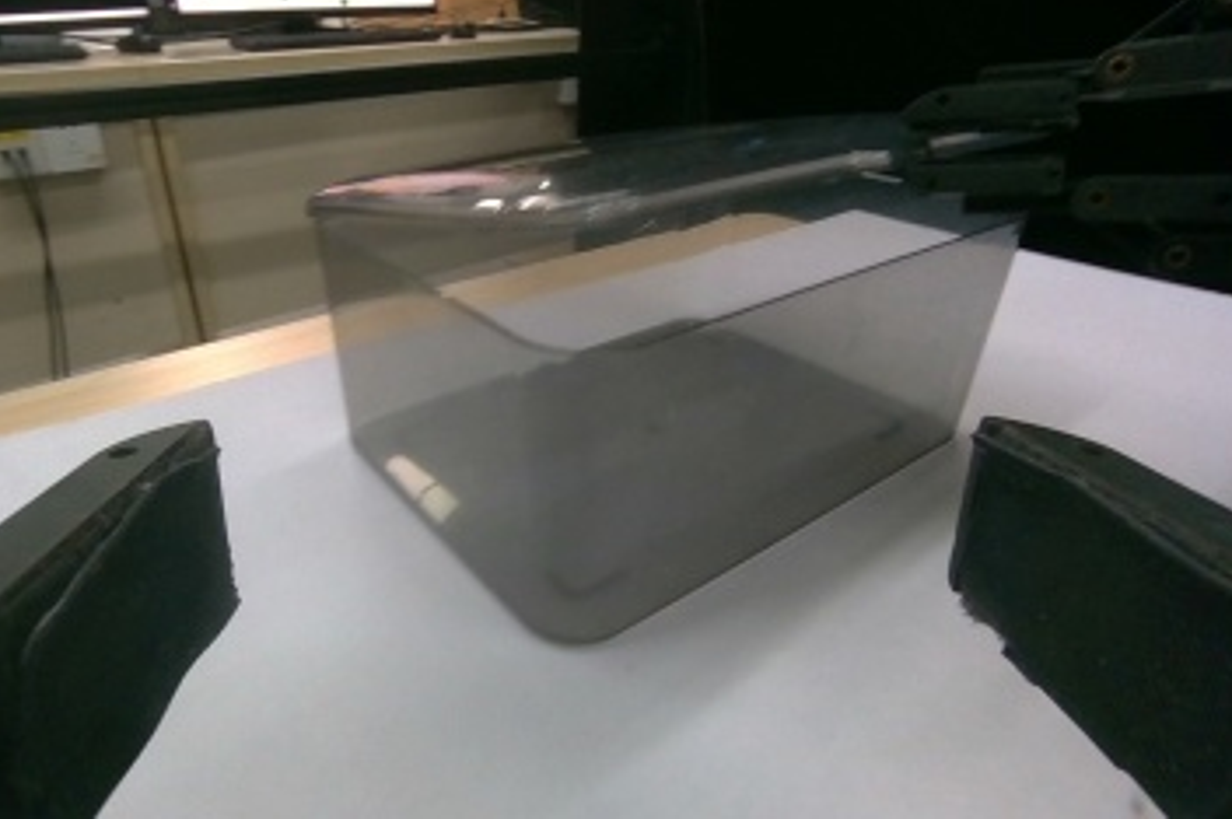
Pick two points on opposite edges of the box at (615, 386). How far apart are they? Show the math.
Physical size ≈ 25.0 cm
Endpoints: (352, 430), (987, 325)
Size in pixels = √((987 − 352)² + (430 − 325)²) = 644 px
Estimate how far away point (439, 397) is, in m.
0.24
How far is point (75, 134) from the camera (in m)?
1.20
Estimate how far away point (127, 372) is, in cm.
44.5
